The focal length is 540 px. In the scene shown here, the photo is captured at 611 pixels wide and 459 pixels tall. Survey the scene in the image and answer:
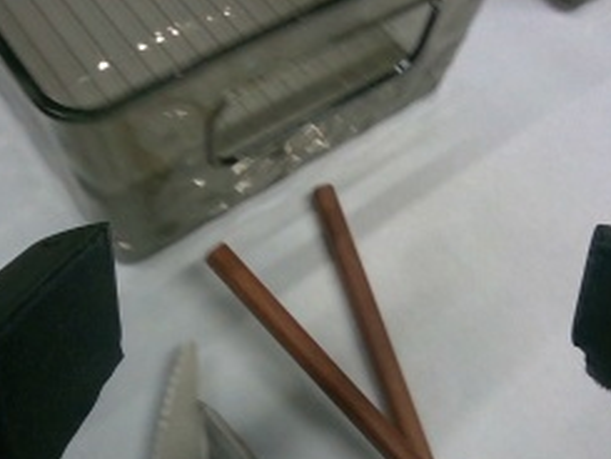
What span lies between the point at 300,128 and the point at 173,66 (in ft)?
0.242

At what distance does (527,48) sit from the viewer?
0.248 meters

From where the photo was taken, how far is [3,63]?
0.361 ft

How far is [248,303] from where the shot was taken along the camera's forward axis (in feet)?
0.520

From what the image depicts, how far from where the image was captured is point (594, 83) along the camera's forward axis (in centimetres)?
24.4

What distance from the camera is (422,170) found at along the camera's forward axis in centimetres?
20.8

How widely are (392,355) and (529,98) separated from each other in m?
0.135

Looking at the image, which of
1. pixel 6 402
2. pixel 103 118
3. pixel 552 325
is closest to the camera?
pixel 6 402

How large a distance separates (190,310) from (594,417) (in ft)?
0.438

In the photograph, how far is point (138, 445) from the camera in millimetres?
150

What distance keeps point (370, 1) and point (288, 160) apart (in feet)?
0.202

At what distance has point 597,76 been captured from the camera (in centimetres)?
24.6

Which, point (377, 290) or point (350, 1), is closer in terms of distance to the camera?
point (350, 1)

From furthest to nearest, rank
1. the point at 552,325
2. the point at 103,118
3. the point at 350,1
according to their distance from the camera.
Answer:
the point at 552,325, the point at 350,1, the point at 103,118

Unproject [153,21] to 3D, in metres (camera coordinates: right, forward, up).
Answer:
(-0.063, 0.223, 0.086)

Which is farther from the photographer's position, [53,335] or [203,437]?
[203,437]

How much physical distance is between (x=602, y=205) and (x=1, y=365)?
215 mm

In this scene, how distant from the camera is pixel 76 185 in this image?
0.461 ft

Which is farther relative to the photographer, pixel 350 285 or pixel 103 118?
pixel 350 285

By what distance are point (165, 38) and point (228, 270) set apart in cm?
11.3

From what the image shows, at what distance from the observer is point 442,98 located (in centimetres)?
22.7

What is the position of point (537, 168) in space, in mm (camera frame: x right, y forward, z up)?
(92, 217, 24)

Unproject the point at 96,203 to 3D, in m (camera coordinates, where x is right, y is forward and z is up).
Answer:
(-0.055, 0.142, 0.007)
